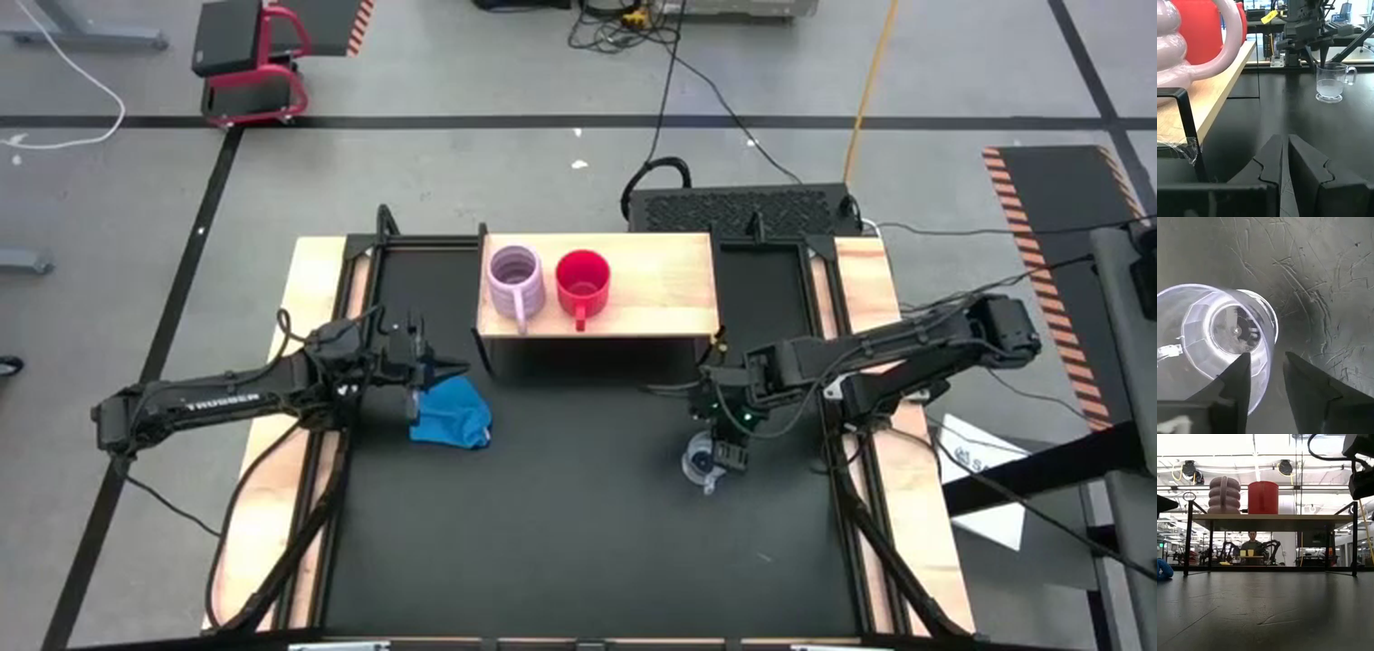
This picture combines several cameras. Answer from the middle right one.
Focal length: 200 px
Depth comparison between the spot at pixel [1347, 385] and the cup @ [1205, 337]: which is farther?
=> the cup @ [1205, 337]
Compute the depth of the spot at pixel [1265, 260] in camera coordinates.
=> 158 millimetres
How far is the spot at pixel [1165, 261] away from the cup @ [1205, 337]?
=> 80 millimetres
